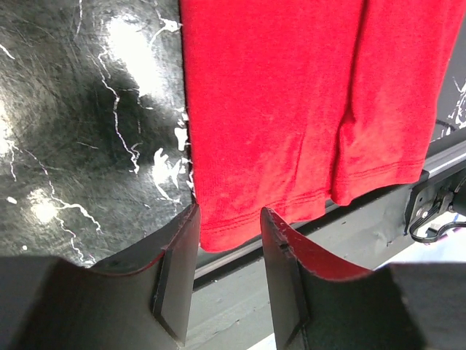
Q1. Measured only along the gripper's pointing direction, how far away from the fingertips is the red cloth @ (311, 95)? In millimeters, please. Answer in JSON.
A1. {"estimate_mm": 90}

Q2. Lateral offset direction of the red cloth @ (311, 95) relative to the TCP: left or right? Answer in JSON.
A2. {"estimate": "right"}

